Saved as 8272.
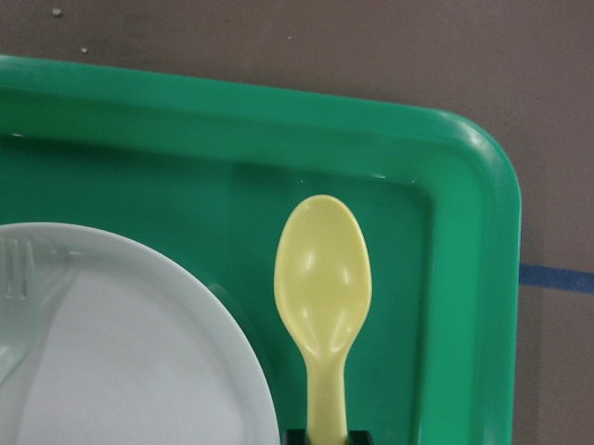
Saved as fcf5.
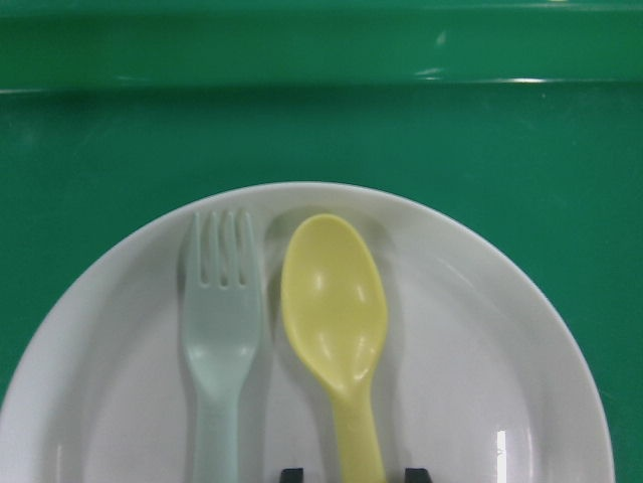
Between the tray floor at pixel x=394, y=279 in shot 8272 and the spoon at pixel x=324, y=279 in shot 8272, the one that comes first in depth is the spoon.
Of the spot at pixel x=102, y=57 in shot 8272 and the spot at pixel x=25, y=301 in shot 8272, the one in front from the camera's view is the spot at pixel x=25, y=301 in shot 8272.
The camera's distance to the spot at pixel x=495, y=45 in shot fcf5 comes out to 5.9 in.
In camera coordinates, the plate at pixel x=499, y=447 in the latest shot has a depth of 6.0 in.
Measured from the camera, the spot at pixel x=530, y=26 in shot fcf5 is 5.7 in away.
